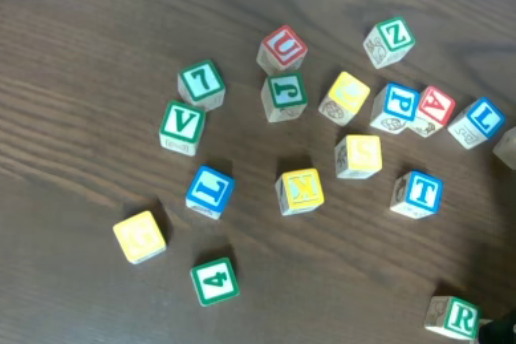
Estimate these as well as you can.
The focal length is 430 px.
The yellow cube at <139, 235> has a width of 0.031 m.
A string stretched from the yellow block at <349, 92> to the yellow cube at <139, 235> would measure 0.213 m.
